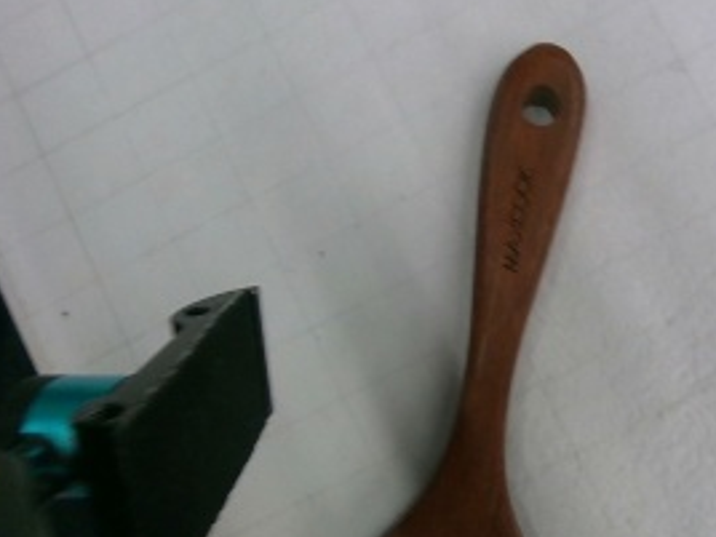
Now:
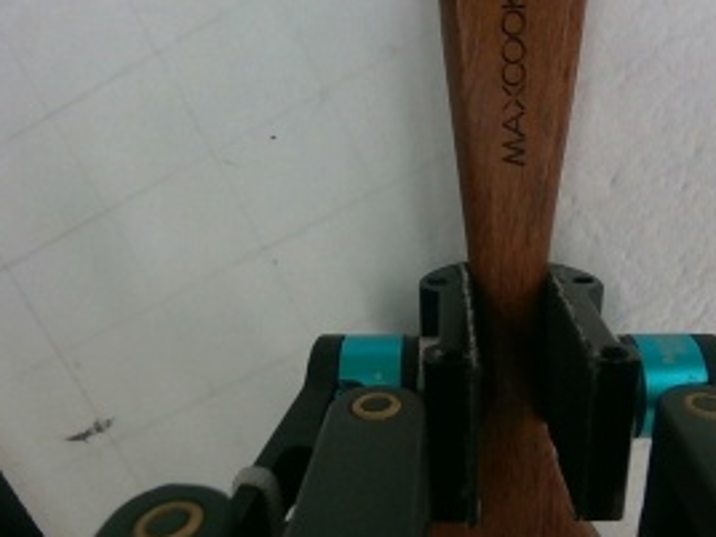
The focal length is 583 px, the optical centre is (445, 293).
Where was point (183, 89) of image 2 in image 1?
[264, 222]
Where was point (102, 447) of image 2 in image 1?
hidden
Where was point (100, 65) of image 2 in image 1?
[211, 207]
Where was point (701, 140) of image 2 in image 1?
[607, 253]
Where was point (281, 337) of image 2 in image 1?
[319, 393]
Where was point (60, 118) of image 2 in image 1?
[179, 241]
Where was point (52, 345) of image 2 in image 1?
hidden
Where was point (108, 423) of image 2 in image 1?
hidden
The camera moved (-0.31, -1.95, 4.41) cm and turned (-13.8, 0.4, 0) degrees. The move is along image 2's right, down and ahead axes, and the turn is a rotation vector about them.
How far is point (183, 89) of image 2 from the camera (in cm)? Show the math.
Match in image 1: (264, 222)
Lens distortion: small
Without the rotation = (264, 222) rotated by (13.8, -0.4, 0) degrees = (248, 72)
Shift in x = 248 − 183 = 65 px
Pixels from centre = 248 − 445 = -197 px
Depth = (focal length × move right − pixels from centre × move ahead) ÷ shift = (583 × (-0.31) − (-197) × 4.41) ÷ 65 = (-180.73 − (-868.77)) ÷ 65 = 688.04 ÷ 65 = 10.6 cm
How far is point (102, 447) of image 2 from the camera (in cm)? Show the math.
Match in image 1: hidden, so can't triangulate
Depth by eye ≈ 11.7 cm
